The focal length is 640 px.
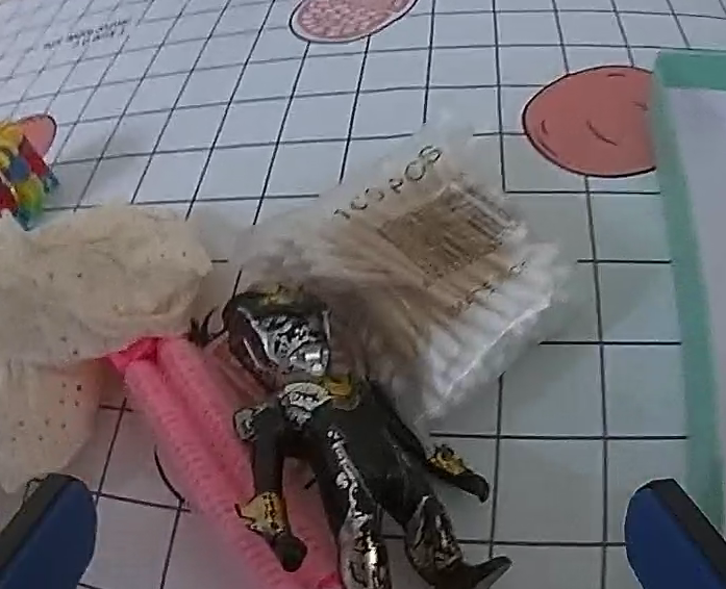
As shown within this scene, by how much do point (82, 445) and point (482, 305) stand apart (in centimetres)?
13.3

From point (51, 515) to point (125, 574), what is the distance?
90 millimetres

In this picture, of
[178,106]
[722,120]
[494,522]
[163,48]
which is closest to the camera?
[494,522]

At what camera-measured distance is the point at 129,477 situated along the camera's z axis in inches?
7.13

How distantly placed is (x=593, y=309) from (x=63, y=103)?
0.929 feet

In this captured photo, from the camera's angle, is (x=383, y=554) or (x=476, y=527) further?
(x=476, y=527)

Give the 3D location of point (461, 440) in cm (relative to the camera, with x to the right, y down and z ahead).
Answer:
(2.7, 4.0, 17.0)

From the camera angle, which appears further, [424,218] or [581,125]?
[581,125]

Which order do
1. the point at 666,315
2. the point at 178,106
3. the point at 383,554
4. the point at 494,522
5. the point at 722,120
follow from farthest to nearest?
the point at 178,106
the point at 722,120
the point at 666,315
the point at 494,522
the point at 383,554

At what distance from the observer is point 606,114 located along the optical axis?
0.744 feet

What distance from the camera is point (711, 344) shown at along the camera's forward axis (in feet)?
0.459

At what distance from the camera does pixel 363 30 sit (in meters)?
0.286

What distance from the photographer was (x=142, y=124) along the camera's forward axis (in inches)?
10.97

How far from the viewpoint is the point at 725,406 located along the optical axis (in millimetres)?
156

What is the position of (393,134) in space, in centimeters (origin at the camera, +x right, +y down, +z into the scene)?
(1.2, -6.1, 24.1)

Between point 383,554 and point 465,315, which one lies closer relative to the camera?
point 383,554

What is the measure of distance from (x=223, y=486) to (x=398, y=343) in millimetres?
56

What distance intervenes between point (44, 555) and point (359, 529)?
68 millimetres

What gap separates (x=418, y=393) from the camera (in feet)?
0.512

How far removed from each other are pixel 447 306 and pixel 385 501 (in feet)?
0.165

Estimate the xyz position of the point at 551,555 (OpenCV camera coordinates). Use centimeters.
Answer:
(4.8, 6.6, 14.8)

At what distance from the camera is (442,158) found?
0.186 meters

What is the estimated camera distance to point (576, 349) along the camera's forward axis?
0.178 meters
